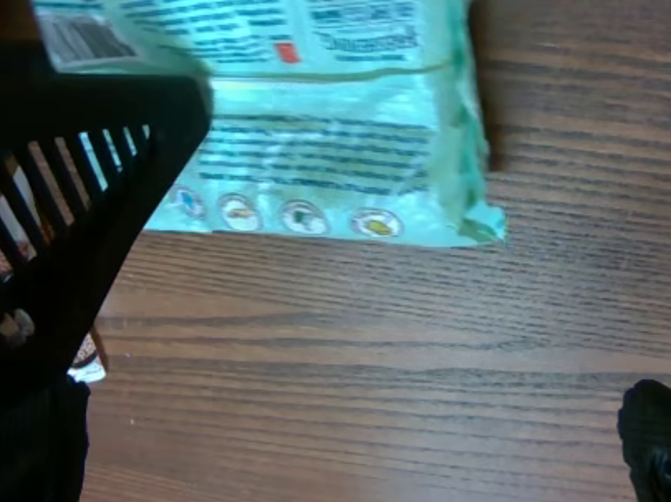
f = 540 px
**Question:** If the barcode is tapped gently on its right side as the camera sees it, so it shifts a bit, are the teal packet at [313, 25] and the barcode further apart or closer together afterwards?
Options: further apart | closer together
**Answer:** further apart

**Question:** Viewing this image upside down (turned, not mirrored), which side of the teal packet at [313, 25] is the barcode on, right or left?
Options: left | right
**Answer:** right

